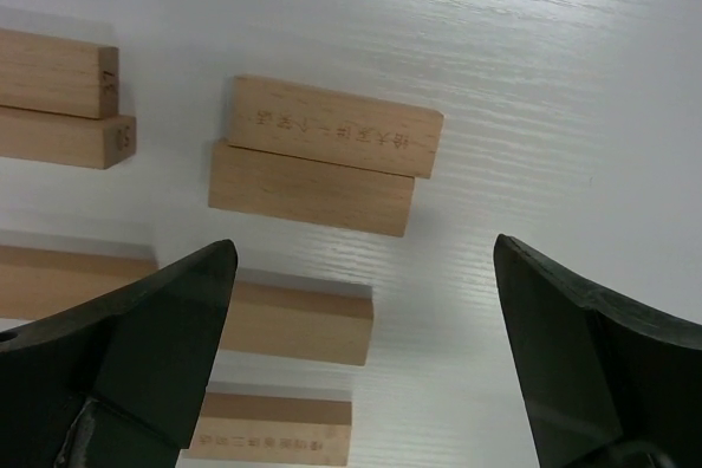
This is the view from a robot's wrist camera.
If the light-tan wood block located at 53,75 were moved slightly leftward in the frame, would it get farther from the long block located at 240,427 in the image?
yes
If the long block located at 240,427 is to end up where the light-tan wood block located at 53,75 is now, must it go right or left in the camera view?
left
